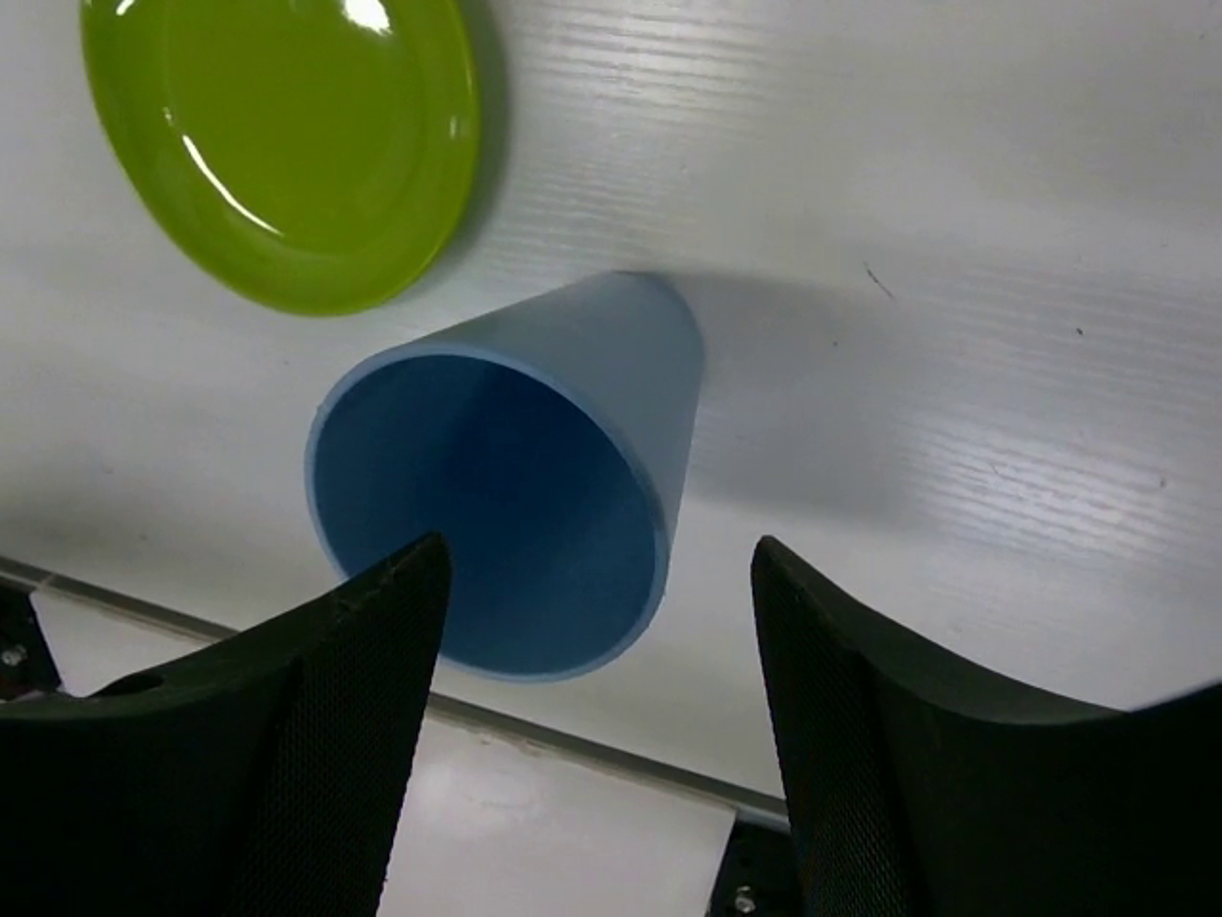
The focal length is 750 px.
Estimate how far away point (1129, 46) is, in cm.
19.9
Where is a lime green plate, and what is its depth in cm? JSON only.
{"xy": [294, 138], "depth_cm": 26.6}
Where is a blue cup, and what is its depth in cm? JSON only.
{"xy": [524, 430], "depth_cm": 25.0}
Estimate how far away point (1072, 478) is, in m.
0.252
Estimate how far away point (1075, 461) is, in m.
0.249
